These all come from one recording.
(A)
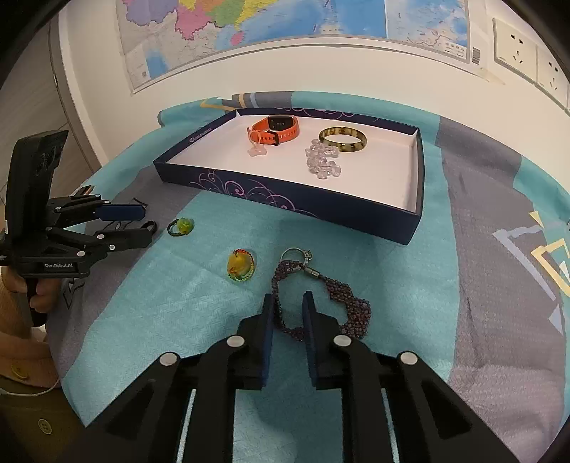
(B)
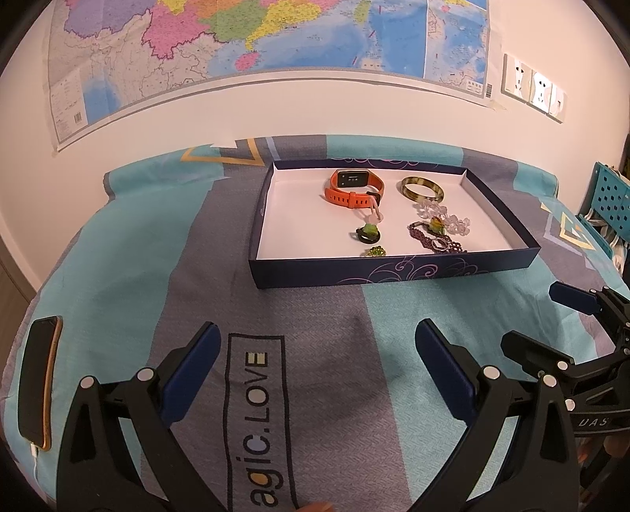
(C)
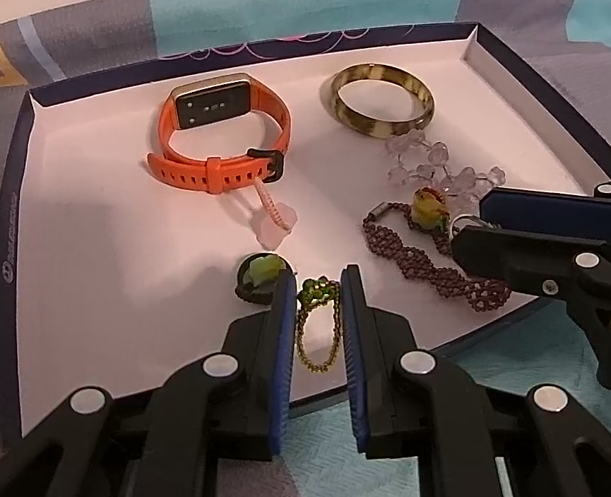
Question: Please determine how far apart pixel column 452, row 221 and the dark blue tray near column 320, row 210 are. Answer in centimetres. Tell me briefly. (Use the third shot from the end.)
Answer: Somewhere around 12.5 cm.

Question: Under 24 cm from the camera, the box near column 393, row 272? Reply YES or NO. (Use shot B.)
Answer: YES.

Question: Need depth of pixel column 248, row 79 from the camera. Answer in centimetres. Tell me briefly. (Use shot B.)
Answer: 28.5 cm or so.

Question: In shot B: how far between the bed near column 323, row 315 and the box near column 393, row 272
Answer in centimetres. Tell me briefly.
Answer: That's roughly 6.5 cm.

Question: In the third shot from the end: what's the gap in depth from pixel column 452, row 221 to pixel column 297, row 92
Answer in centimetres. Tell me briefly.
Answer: Around 16.6 cm deeper.

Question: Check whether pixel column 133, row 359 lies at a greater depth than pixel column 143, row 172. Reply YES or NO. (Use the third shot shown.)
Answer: NO.

